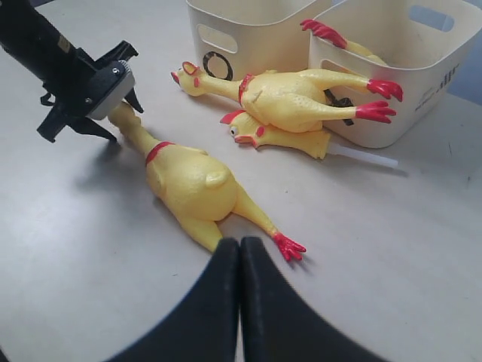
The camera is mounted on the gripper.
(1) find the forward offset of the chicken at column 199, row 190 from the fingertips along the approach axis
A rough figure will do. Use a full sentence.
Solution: The forward offset of the chicken at column 199, row 190 from the gripper's fingertips along the approach axis is 272 mm.
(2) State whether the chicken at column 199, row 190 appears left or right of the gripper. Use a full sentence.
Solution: The chicken at column 199, row 190 is positioned to the gripper's left.
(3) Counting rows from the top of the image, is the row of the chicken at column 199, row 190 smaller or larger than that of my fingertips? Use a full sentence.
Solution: The row number is smaller for the chicken at column 199, row 190.
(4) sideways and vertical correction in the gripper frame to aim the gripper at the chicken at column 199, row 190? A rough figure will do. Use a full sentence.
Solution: In the end effector's frame, pointing the fingers straight at the chicken at column 199, row 190 calls for a shift of 40 mm left and 97 mm down.
